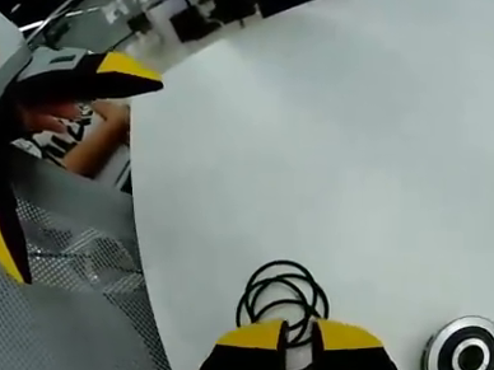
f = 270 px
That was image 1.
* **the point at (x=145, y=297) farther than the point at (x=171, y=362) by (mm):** 49
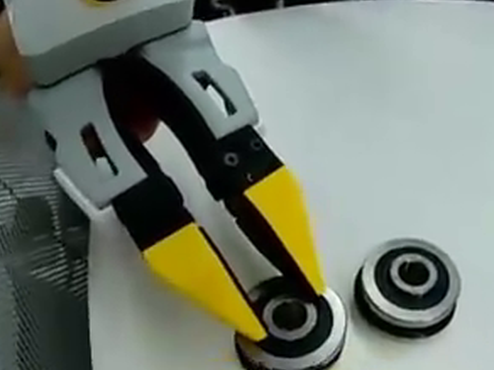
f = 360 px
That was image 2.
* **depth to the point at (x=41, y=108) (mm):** 119
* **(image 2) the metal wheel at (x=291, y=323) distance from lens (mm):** 120
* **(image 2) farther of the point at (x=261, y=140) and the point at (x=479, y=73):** point at (x=479, y=73)
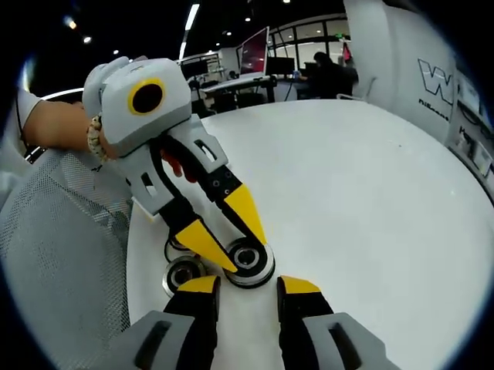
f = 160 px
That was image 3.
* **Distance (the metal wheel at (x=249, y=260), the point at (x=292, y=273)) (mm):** 38
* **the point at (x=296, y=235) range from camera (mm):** 149
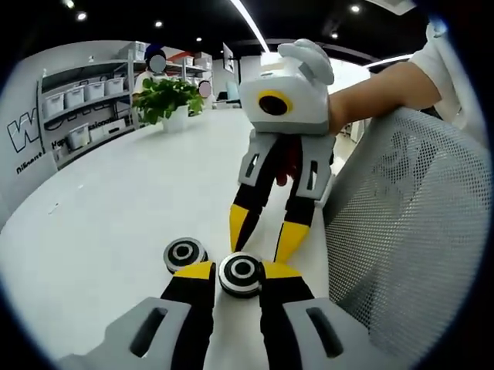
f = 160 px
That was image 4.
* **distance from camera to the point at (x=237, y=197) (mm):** 159
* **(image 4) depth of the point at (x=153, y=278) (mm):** 125
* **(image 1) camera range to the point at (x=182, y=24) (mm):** 3023
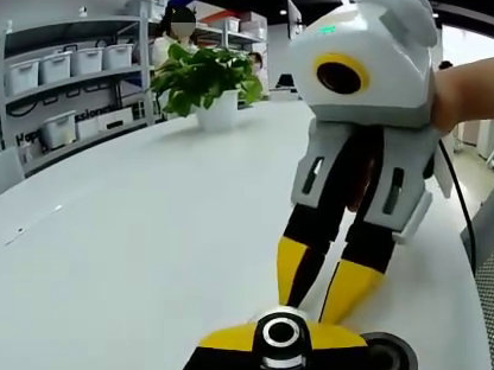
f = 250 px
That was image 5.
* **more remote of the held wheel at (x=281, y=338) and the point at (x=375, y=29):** held wheel at (x=281, y=338)
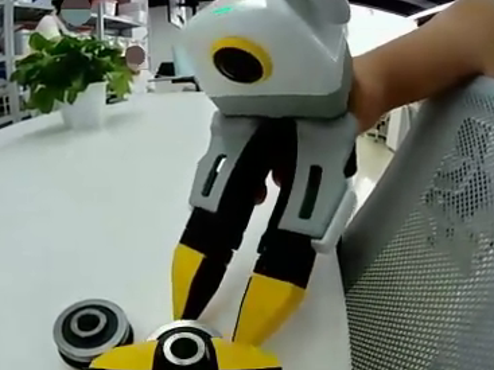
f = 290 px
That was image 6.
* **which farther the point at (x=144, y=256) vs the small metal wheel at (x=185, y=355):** point at (x=144, y=256)
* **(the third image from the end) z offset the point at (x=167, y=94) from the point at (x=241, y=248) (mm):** 446
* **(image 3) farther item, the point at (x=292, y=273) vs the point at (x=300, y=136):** point at (x=300, y=136)
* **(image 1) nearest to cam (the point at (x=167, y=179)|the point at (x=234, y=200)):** point at (x=234, y=200)
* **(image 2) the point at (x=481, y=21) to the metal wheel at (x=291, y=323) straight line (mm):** 633
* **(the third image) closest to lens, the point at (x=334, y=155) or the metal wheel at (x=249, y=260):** metal wheel at (x=249, y=260)
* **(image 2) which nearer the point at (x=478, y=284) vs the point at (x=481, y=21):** point at (x=478, y=284)
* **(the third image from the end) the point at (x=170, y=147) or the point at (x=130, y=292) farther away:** point at (x=170, y=147)
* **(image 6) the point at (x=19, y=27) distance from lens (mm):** 2018
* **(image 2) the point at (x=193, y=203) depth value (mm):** 206
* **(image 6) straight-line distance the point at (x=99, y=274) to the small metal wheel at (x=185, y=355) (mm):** 102
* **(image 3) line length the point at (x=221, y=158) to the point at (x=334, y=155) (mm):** 209
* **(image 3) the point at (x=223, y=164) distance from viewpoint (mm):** 124
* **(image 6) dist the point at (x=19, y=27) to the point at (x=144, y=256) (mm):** 3475
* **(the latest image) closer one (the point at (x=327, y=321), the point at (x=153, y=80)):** point at (x=327, y=321)
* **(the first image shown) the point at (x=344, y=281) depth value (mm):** 134
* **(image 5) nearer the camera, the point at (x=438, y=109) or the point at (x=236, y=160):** point at (x=438, y=109)
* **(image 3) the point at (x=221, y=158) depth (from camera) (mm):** 125
